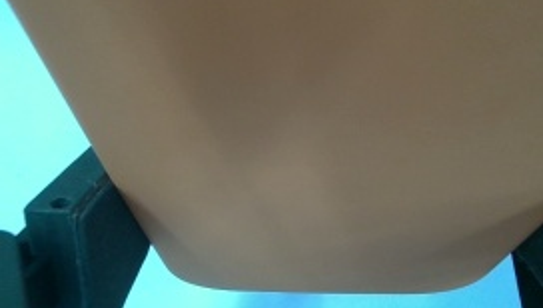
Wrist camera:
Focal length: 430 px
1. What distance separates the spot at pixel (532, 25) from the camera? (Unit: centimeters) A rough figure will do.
approximately 4 cm
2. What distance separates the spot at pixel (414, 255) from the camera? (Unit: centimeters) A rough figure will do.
approximately 8 cm
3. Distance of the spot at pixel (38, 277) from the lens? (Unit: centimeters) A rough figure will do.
approximately 7 cm
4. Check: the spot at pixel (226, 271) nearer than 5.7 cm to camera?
no
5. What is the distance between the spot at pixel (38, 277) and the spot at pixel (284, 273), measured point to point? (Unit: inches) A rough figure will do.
approximately 2 in
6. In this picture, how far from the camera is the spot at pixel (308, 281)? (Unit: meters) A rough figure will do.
approximately 0.10 m
